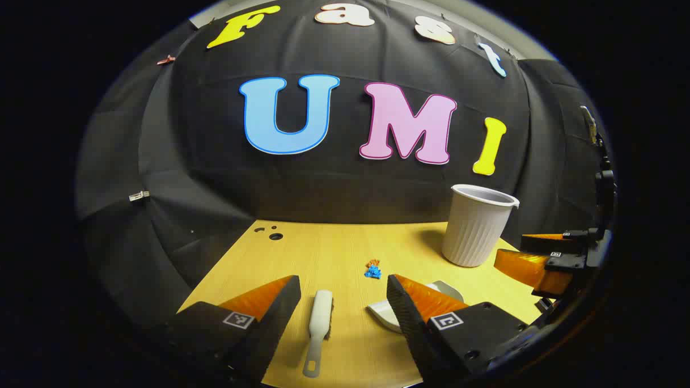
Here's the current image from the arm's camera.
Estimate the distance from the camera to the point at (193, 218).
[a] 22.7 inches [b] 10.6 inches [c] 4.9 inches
[a]
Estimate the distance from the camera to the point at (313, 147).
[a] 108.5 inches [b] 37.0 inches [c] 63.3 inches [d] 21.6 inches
[d]
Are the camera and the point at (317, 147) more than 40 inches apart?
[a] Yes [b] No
[b]
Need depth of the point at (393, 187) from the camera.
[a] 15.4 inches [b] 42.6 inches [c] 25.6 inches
[c]
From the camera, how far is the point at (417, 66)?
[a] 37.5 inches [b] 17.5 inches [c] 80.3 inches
[b]
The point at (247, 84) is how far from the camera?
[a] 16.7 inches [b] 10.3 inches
[a]
